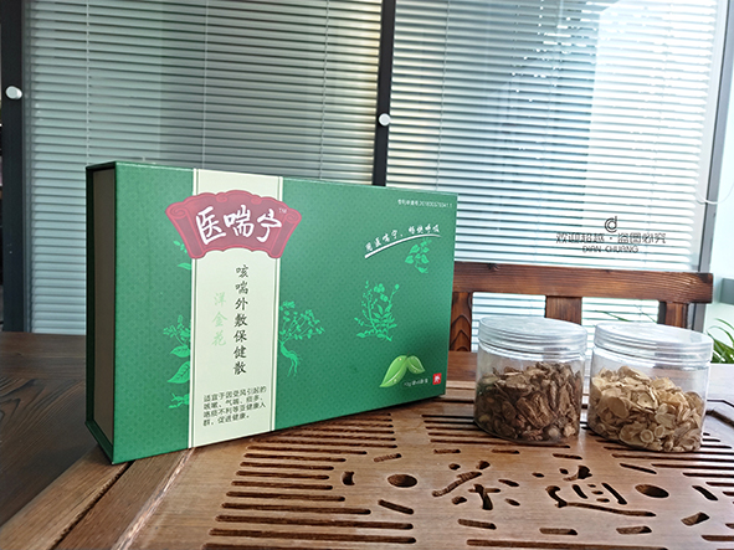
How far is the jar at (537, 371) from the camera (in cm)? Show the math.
Endpoints: (529, 316), (529, 442)
Actual size ≈ 11.3 cm
Apparent size = 442 − 316 = 126 px
Focal length ≈ 490 px
Distance from the camera = focal length × actual size / apparent size = 490 × 11.3 / 126 = 43.9 cm
